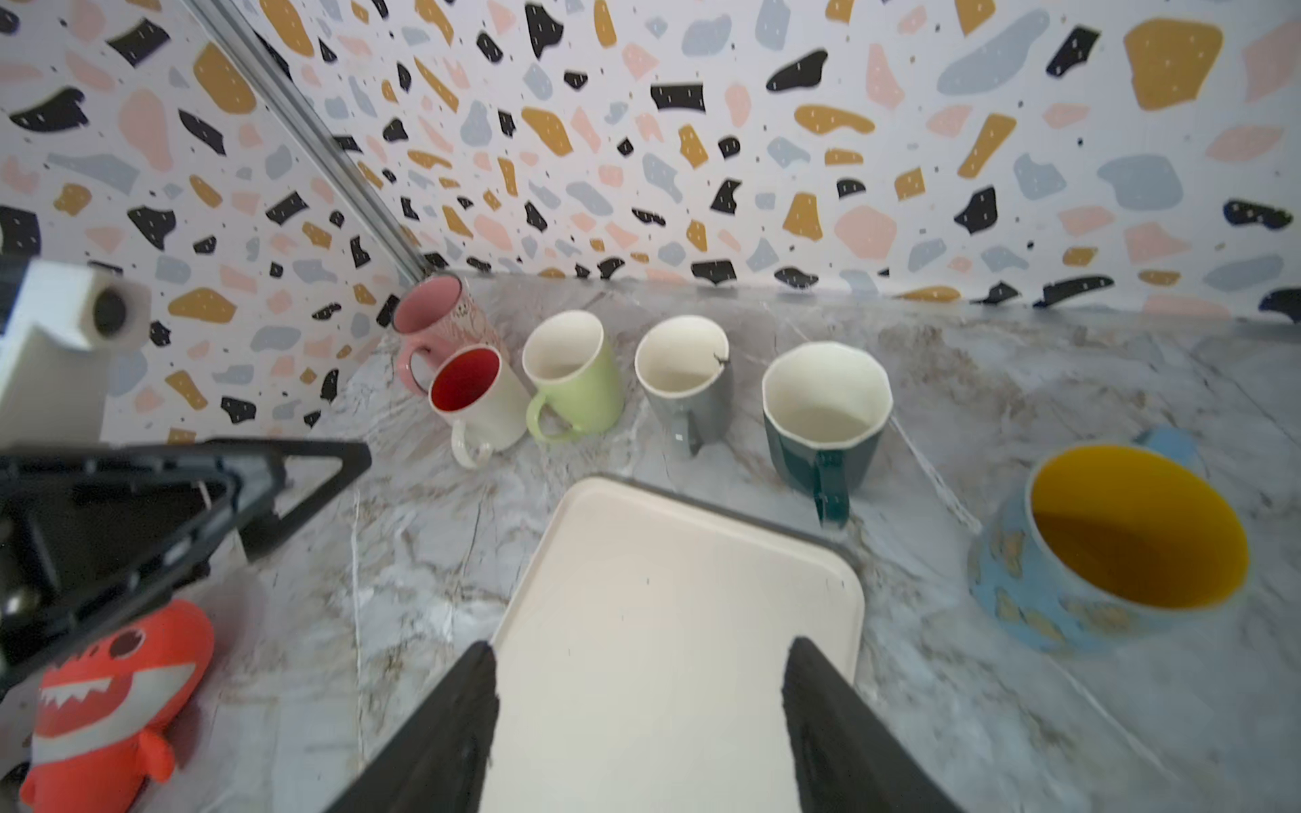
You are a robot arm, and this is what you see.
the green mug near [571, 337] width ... 3.0 in.
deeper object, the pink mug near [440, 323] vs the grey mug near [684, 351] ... The pink mug.
